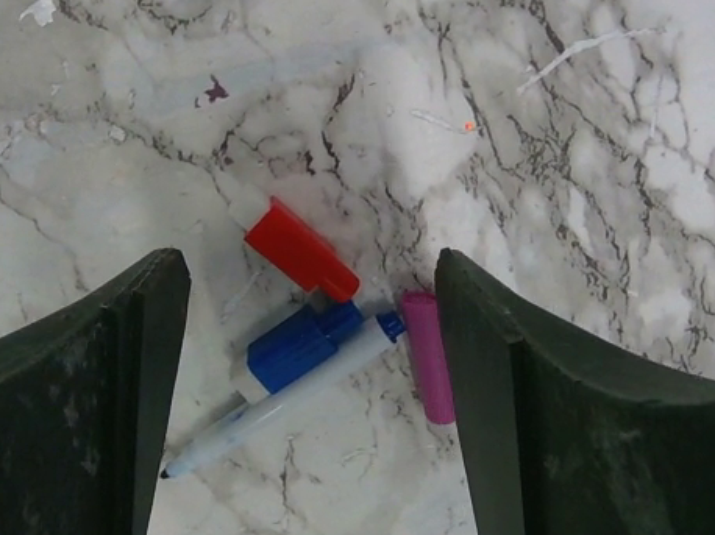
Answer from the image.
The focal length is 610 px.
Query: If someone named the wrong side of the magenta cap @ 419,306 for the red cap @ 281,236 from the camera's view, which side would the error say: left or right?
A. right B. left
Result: A
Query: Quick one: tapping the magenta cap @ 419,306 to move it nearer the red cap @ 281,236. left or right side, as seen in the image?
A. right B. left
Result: A
